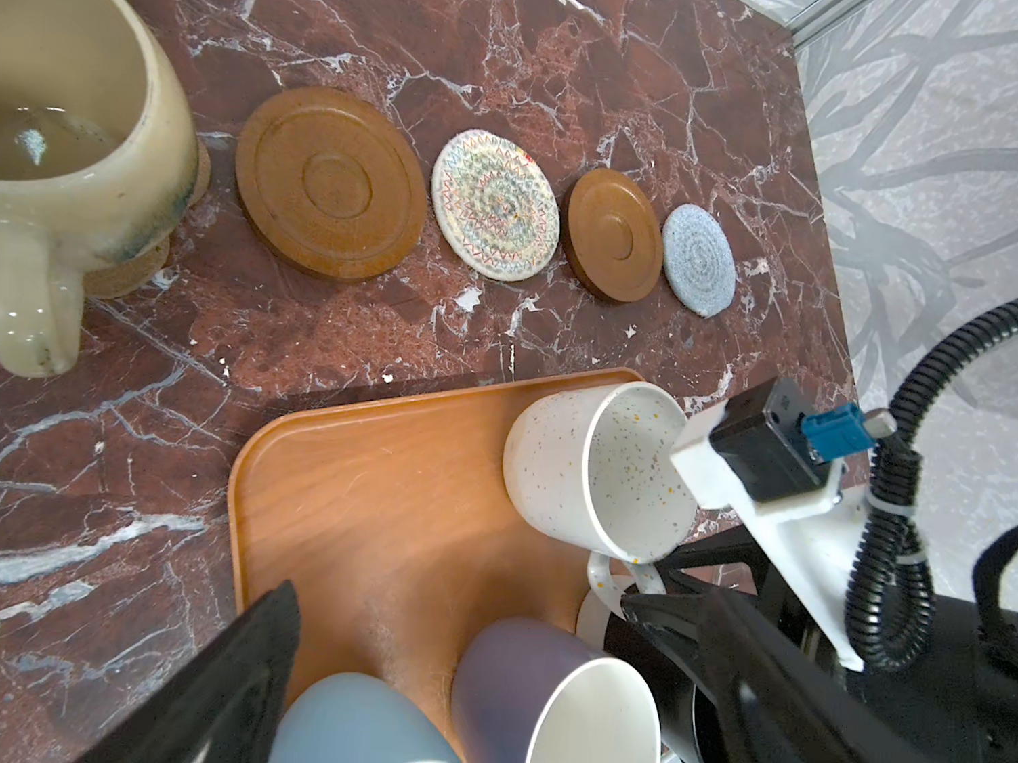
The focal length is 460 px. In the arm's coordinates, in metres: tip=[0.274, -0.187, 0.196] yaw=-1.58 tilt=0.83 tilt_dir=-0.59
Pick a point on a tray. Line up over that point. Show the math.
Tray: pixel (372, 510)
Spot straight below the gripper: (317, 518)
Gap right in the picture ≈ 0.029 m
Gap up in the picture ≈ 0.002 m
Picture right, in the arm's axes = (cos(yaw), sin(yaw)) = (cos(-1.58), sin(-1.58)) = (-0.009, -1.000)
Picture up, in the arm's axes = (-sin(yaw), cos(yaw)) = (1.000, -0.009)
Move = gap right × picture right + gap up × picture up = 0.029 × (-0.009, -1.000) + 0.002 × (1.000, -0.009) = (0.002, -0.029) m
Goal = tip + move = (0.274, -0.187) + (0.002, -0.029) = (0.276, -0.216) m
Length of the move = √(0.002² + (-0.029)²) = 0.029 m
Already lined up (within 0.02 m)? 0.029 ≥ 0.02, so no
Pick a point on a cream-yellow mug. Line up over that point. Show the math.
Cream-yellow mug: pixel (24, 143)
Spot straight below the gripper: (317, 518)
Gap right in the picture ≈ -0.136 m
Gap up in the picture ≈ 0.158 m
Picture right, in the arm's axes = (cos(yaw), sin(yaw)) = (cos(-1.58), sin(-1.58)) = (-0.009, -1.000)
Picture up, in the arm's axes = (-sin(yaw), cos(yaw)) = (1.000, -0.009)
Move = gap right × picture right + gap up × picture up = -0.136 × (-0.009, -1.000) + 0.158 × (1.000, -0.009) = (0.159, 0.135) m
Goal = tip + move = (0.274, -0.187) + (0.159, 0.135) = (0.433, -0.052) m
Length of the move = √(0.159² + 0.135²) = 0.209 m
Already lined up (within 0.02 m)? 0.209 ≥ 0.02, so no
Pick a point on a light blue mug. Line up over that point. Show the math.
Light blue mug: pixel (353, 722)
Spot straight below the gripper: (317, 518)
Gap right in the picture ≈ 0.006 m
Gap up in the picture ≈ -0.067 m
Picture right, in the arm's axes = (cos(yaw), sin(yaw)) = (cos(-1.58), sin(-1.58)) = (-0.009, -1.000)
Picture up, in the arm's axes = (-sin(yaw), cos(yaw)) = (1.000, -0.009)
Move = gap right × picture right + gap up × picture up = 0.006 × (-0.009, -1.000) + (-0.067) × (1.000, -0.009) = (-0.067, -0.005) m
Goal = tip + move = (0.274, -0.187) + (-0.067, -0.005) = (0.207, -0.192) m
Length of the move = √((-0.067)² + (-0.005)²) = 0.067 m
Already lined up (within 0.02 m)? 0.067 ≥ 0.02, so no
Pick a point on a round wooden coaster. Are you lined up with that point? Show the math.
Round wooden coaster: pixel (326, 166)
Spot straight below the gripper: (317, 518)
Gap right in the picture ≈ -0.011 m
Gap up in the picture ≈ 0.190 m
Picture right, in the arm's axes = (cos(yaw), sin(yaw)) = (cos(-1.58), sin(-1.58)) = (-0.009, -1.000)
Picture up, in the arm's axes = (-sin(yaw), cos(yaw)) = (1.000, -0.009)
Move = gap right × picture right + gap up × picture up = -0.011 × (-0.009, -1.000) + 0.190 × (1.000, -0.009) = (0.190, 0.009) m
Goal = tip + move = (0.274, -0.187) + (0.190, 0.009) = (0.464, -0.178) m
Length of the move = √(0.190² + 0.009²) = 0.190 m
Lined up (within 0.02 m)? 0.190 ≥ 0.02, so no
